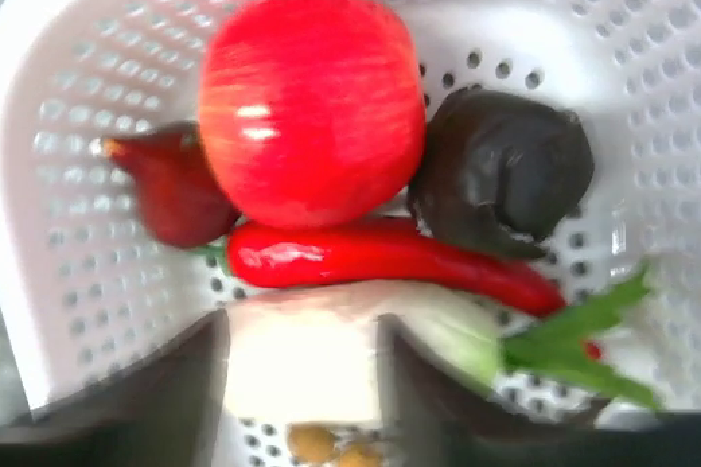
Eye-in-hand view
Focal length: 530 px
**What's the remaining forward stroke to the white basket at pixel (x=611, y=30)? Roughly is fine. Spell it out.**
nine centimetres

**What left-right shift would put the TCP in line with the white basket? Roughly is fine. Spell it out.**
right: ten centimetres

